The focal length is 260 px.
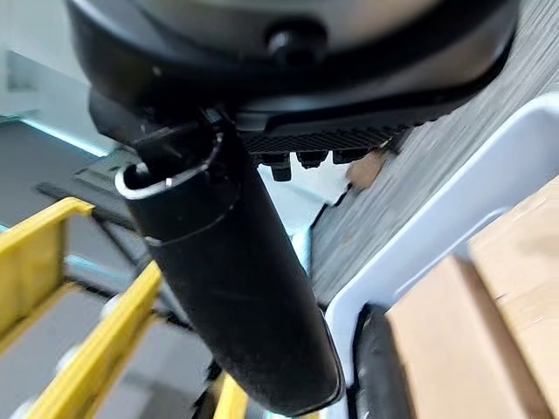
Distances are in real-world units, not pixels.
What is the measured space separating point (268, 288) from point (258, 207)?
0.065ft

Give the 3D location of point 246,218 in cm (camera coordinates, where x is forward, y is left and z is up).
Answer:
(5.9, 0.7, 0.0)

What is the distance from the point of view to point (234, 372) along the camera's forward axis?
73mm

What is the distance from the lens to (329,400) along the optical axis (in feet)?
0.269

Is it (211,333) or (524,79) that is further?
(524,79)

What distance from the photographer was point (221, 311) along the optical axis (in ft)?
0.205

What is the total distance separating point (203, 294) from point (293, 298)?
2.3 centimetres

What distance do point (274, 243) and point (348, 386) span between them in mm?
545

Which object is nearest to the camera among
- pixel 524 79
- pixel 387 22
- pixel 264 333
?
pixel 387 22

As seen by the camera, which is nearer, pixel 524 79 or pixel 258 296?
pixel 258 296

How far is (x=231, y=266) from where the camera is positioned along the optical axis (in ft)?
0.194

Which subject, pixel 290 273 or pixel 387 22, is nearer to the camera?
pixel 387 22

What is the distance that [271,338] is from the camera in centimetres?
6.7

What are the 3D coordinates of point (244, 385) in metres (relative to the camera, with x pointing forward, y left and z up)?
(0.075, 0.010, -0.047)

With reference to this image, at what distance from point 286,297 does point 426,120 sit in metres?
0.055

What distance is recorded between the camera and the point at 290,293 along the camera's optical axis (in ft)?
0.222

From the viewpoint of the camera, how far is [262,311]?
0.210 feet

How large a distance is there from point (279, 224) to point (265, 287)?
16mm

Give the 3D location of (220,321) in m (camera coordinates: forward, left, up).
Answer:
(0.064, 0.014, -0.025)

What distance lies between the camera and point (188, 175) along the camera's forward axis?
0.052 metres

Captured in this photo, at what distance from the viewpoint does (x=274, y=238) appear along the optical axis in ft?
0.212

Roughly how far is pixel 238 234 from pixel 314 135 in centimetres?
3.2

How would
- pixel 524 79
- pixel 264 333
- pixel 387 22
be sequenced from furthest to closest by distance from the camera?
1. pixel 524 79
2. pixel 264 333
3. pixel 387 22
